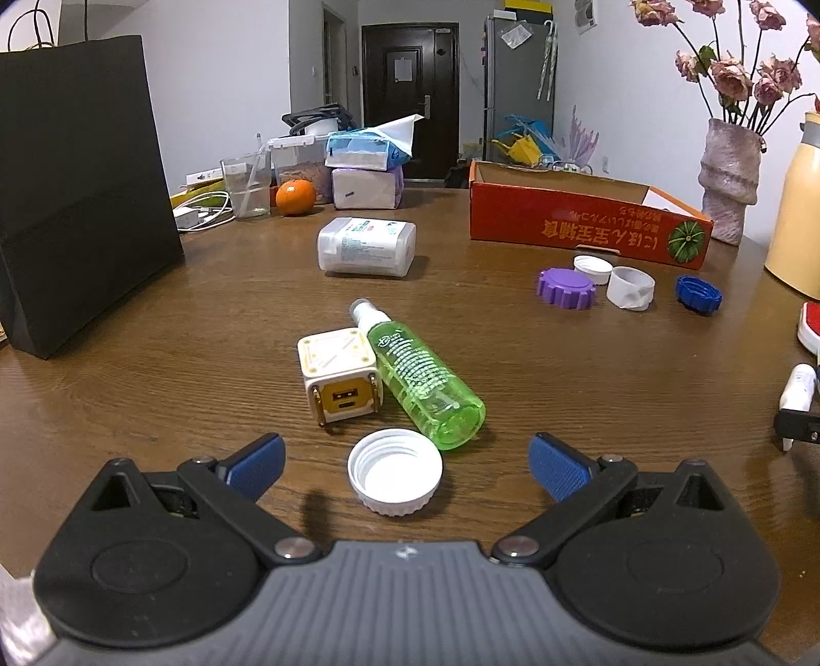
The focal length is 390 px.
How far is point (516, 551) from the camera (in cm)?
5.8
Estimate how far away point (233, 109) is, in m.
2.27
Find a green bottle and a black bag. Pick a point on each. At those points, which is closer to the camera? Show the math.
Green bottle: at (439, 403), depth ≈ 17.3 cm
Black bag: at (103, 190), depth ≈ 29.4 cm
Depths: 17.3 < 29.4
Answer: green bottle
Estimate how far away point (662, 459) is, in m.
0.17
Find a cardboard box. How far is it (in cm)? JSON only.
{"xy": [531, 206], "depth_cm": 40.2}
